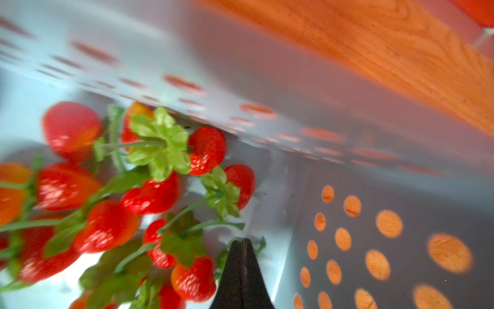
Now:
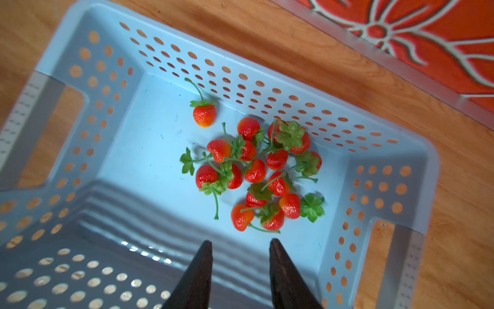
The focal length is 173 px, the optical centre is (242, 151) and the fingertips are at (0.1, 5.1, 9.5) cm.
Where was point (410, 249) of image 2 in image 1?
out of view
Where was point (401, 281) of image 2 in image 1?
out of view
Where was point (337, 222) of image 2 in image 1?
[286, 292]
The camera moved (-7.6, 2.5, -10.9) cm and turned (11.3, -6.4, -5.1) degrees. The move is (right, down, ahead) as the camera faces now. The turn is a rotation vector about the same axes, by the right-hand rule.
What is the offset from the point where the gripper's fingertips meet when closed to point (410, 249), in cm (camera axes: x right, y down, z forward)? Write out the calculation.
Same point in image 1: out of view, so can't triangulate
Estimated depth ≈ 12.1 cm
Right of the camera ≈ 11.8 cm
Down from the camera ≈ 6.4 cm
Offset = (right, down, depth) - fingertips = (11.8, 6.4, 12.1) - (0.1, 5.1, 9.5) = (11.7, 1.3, 2.6) cm
If I closed now, would that point be between the fingertips? no
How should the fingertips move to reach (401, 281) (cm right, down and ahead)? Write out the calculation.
Same point in image 1: out of view, so can't triangulate
Estimated depth ≈ 11.9 cm
Right of the camera ≈ 11.0 cm
Down from the camera ≈ 8.3 cm
Offset = (right, down, depth) - fingertips = (11.0, 8.3, 11.9) - (0.1, 5.1, 9.5) = (10.9, 3.2, 2.4) cm
If I closed now, would that point be between the fingertips? no
